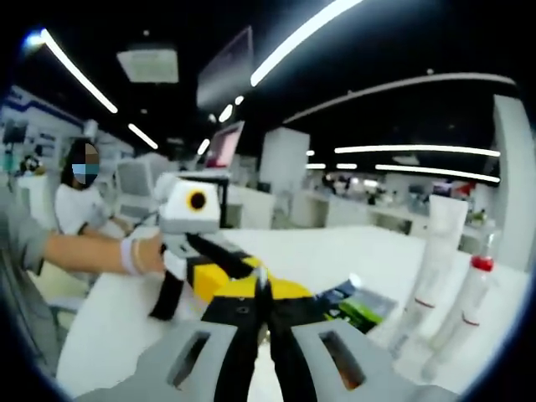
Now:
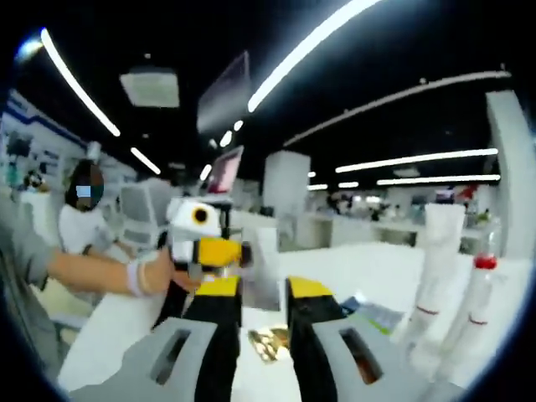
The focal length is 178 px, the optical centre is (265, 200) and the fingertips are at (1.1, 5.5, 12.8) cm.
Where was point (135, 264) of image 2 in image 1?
[129, 242]
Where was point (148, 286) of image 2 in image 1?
[143, 264]
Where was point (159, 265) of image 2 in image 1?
[153, 244]
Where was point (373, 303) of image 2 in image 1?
[369, 289]
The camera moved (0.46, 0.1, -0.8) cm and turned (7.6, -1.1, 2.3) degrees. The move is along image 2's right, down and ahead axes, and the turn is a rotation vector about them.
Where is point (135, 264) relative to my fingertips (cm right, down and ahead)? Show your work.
In image 1: (129, 242)
Lens distortion: too large to triangulate
Estimated depth ≈ 22.6 cm
Right of the camera ≈ -22.0 cm
Down from the camera ≈ 10.7 cm
From the fingertips = (right, down, depth) − fingertips = (-22.0, 10.7, 22.6) − (1.1, 5.5, 12.8) = (-23.1, 5.2, 9.8) cm
Between the fingers? no
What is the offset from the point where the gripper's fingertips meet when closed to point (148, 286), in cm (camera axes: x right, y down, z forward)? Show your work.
In image 1: (143, 264)
Lens distortion: too large to triangulate
Estimated depth ≈ 21.5 cm
Right of the camera ≈ -18.7 cm
Down from the camera ≈ 13.6 cm
From the fingertips = (right, down, depth) − fingertips = (-18.7, 13.6, 21.5) − (1.1, 5.5, 12.8) = (-19.8, 8.1, 8.7) cm
Between the fingers? no
